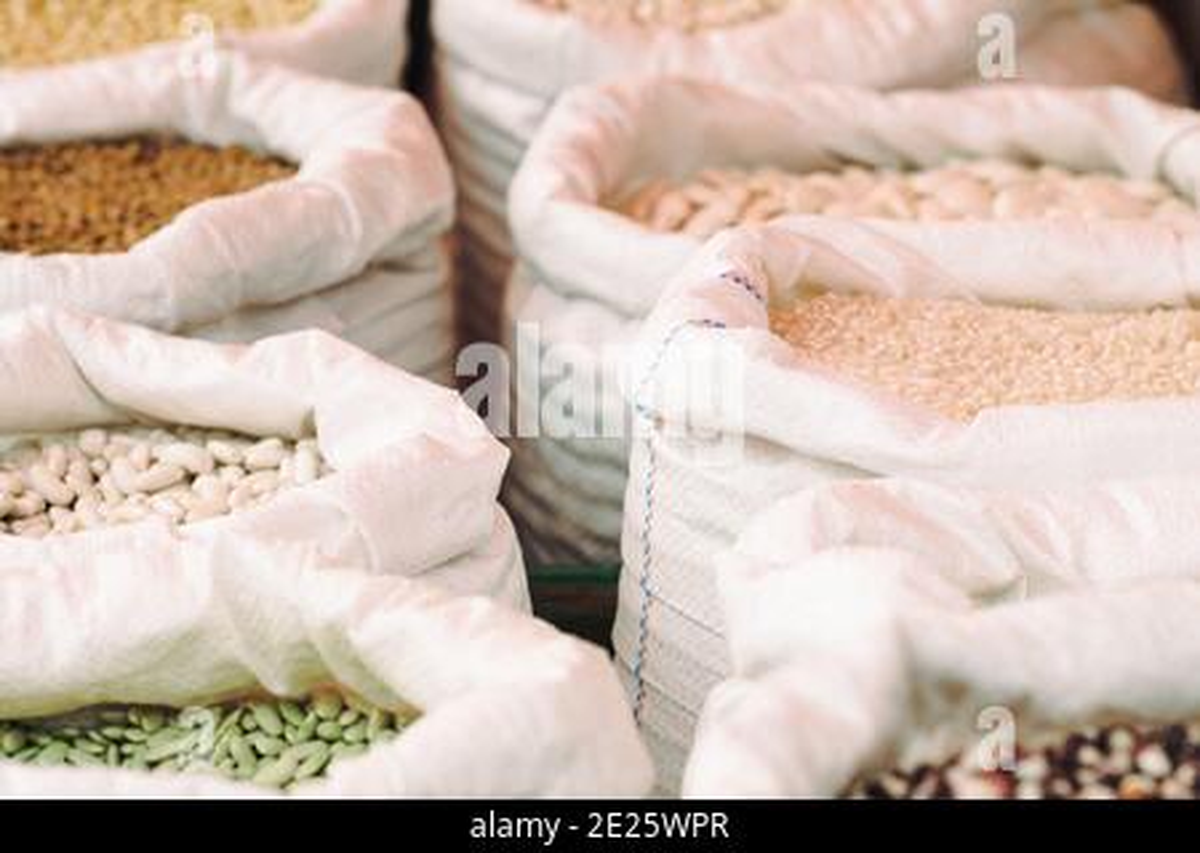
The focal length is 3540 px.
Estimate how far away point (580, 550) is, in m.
1.67
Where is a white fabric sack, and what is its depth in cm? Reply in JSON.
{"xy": [580, 430], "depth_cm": 162.6}
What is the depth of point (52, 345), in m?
1.46
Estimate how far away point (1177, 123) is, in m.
1.72
